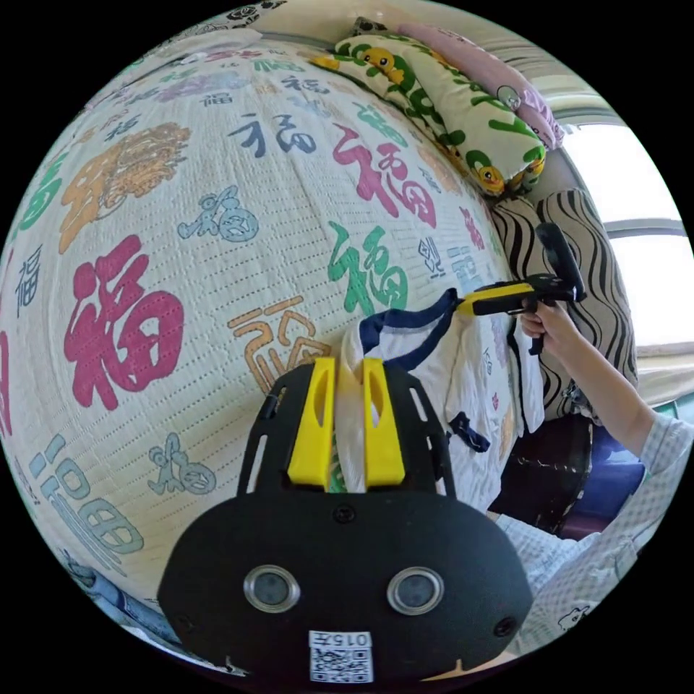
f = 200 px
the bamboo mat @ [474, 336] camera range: Not visible.
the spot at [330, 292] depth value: 6.0 in.
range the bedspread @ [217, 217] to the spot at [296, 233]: 2.5 in.
